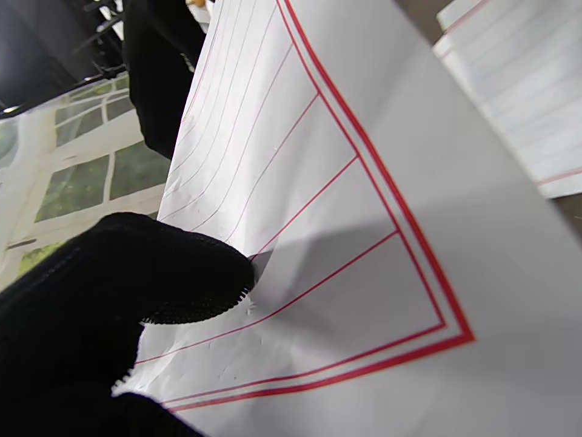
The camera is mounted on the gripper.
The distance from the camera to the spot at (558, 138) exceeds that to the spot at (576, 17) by 1.6 inches.
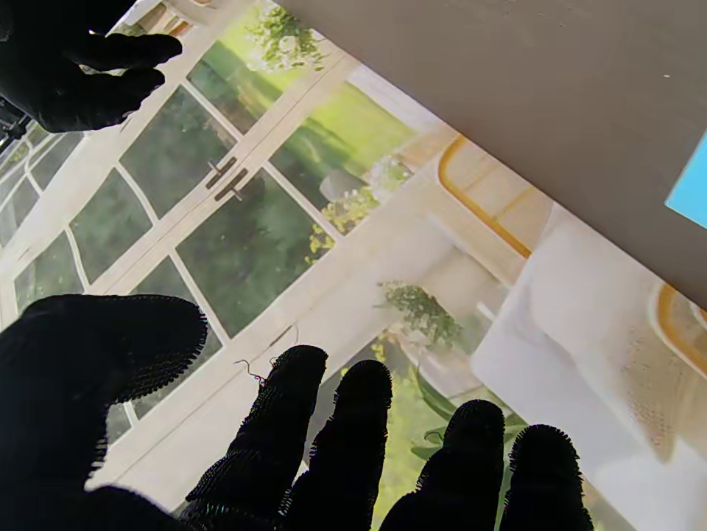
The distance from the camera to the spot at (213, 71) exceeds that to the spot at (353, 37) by 6.5 inches.
